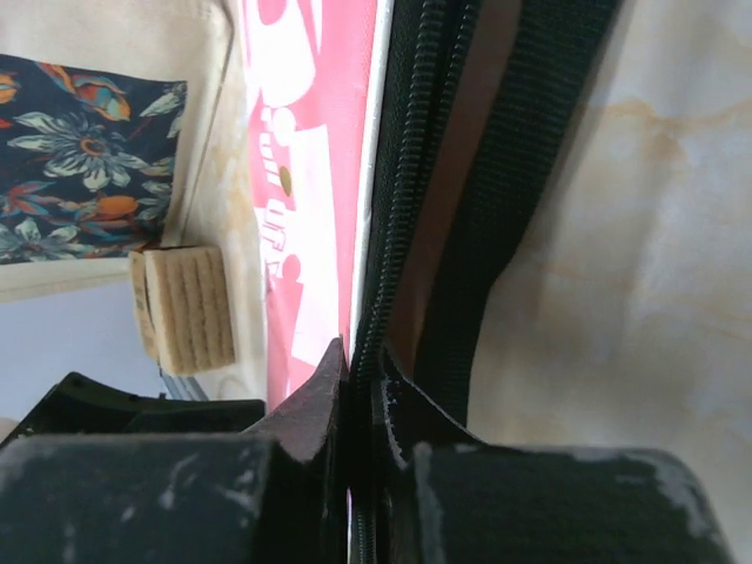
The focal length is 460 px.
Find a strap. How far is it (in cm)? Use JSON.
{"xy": [559, 34], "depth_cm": 9.8}
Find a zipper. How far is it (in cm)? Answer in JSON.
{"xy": [431, 29], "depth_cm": 9.0}
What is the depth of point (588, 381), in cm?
11.5
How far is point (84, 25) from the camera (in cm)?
25.9
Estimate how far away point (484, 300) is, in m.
0.14
